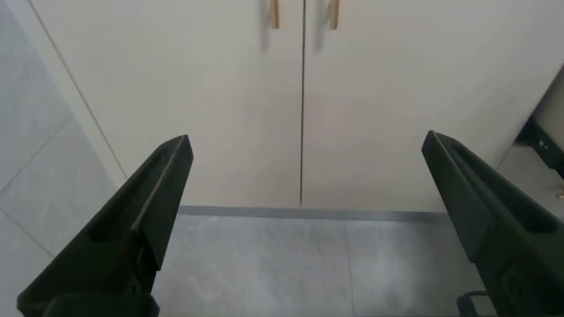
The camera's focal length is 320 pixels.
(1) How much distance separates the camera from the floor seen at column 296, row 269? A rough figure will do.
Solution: Approximately 75 cm
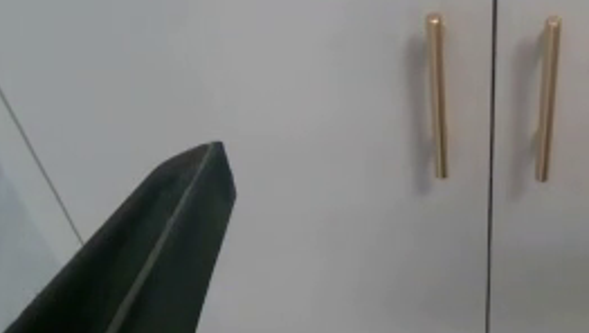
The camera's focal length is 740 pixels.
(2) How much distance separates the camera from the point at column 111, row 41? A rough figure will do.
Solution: Approximately 57 cm
